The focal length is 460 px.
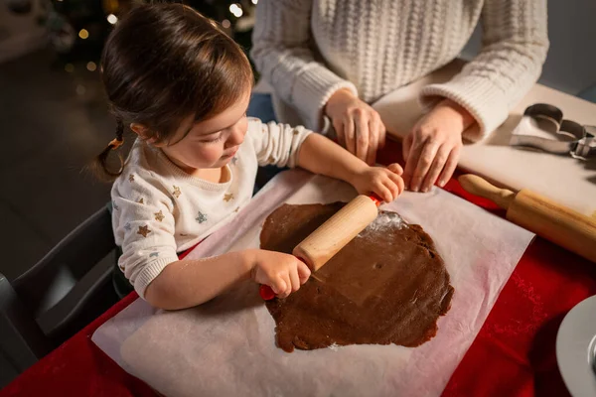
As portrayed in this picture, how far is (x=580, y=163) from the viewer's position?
32.9 inches

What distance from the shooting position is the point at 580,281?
2.28 feet

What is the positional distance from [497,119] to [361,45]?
0.31 metres

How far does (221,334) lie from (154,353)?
0.09 metres

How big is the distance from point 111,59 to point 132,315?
0.36 meters

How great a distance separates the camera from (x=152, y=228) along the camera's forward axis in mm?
661

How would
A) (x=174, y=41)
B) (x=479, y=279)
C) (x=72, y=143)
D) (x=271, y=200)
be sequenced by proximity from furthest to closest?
(x=72, y=143)
(x=271, y=200)
(x=479, y=279)
(x=174, y=41)

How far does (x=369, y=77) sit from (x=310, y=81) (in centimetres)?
14

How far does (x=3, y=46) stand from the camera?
2.47m

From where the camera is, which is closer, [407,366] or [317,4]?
[407,366]

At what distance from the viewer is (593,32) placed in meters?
1.84

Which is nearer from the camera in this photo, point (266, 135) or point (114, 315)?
point (114, 315)

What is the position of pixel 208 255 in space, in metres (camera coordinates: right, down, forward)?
(-0.15, 0.09, 0.75)

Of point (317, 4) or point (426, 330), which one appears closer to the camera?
point (426, 330)

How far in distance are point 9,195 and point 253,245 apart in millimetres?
1530

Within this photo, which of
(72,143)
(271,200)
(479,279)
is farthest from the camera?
(72,143)

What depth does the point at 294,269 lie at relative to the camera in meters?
0.64

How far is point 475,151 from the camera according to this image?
2.90 feet

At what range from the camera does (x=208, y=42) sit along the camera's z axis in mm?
612

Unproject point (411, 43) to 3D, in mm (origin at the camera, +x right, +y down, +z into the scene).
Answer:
(242, -330, 974)

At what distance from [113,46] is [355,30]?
0.52 metres

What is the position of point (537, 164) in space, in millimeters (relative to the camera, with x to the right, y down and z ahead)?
(440, -63, 840)

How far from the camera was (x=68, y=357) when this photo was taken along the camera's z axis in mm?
606
